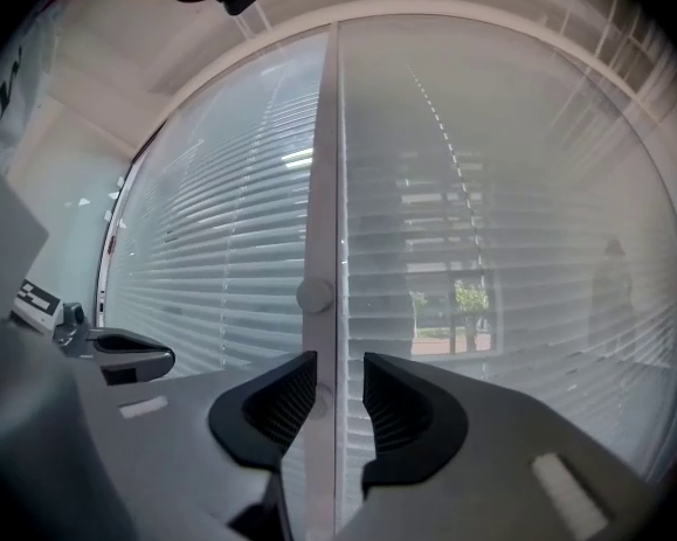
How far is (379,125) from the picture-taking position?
7.56 inches

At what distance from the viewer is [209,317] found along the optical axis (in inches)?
8.49

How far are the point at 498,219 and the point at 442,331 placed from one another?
0.128 metres

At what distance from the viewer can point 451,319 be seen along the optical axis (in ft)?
0.450

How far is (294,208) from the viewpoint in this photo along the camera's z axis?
0.667 feet

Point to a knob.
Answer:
(315, 295)

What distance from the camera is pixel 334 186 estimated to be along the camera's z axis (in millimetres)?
173

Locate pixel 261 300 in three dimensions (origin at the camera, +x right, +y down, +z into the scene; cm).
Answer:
(-8.9, 3.5, 19.3)

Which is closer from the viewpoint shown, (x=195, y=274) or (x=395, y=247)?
(x=395, y=247)

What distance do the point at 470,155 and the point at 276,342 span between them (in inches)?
12.19

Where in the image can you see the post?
(326, 188)

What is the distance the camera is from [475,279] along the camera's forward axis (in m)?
0.137

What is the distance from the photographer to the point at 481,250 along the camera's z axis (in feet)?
0.457

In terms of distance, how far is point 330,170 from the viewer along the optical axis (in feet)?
0.569

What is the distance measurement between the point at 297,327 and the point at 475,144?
303 mm

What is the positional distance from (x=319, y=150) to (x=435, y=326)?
22.1 cm

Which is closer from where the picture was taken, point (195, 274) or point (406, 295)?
point (406, 295)

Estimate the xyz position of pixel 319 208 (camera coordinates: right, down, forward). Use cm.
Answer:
(-1.9, -6.2, 17.0)
